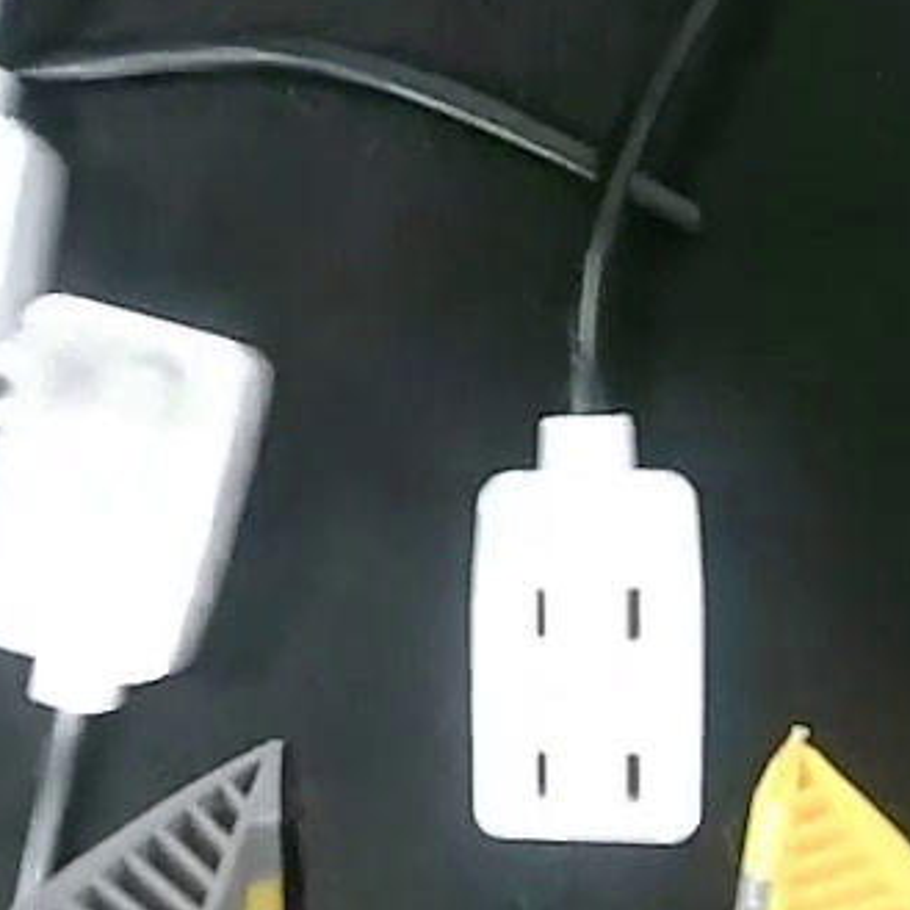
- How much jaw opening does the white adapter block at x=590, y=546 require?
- 2.9 cm
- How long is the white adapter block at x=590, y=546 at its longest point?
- 5.5 cm
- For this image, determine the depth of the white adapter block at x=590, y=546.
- 16.1 cm
